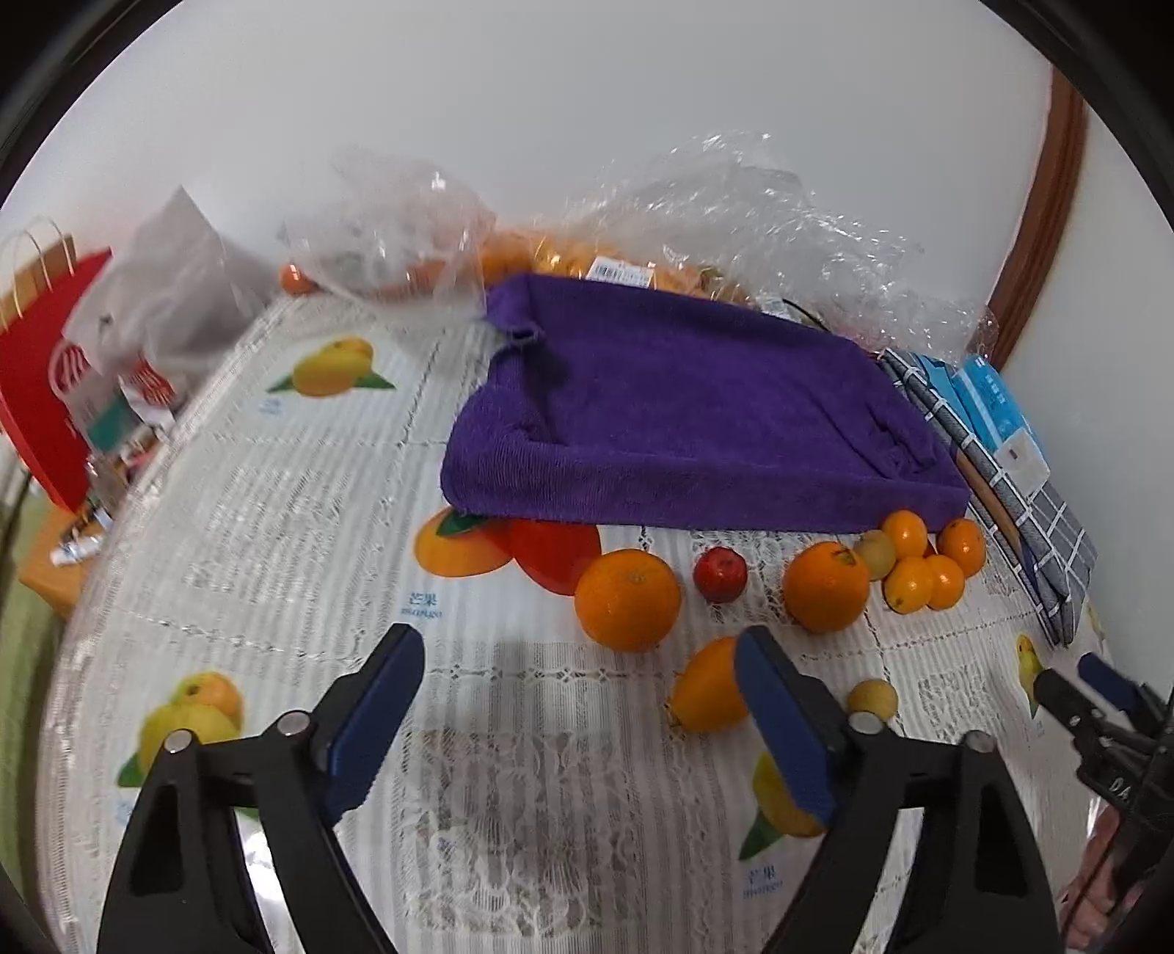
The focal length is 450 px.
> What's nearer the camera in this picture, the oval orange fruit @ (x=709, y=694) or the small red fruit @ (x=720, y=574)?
the oval orange fruit
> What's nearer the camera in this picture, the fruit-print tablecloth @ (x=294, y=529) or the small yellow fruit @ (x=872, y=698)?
the small yellow fruit
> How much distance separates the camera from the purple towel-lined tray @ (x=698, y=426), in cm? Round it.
approx. 27 cm
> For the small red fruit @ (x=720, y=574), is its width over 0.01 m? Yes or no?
yes
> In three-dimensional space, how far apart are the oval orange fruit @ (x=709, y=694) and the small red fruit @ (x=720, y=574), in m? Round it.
approx. 0.06 m
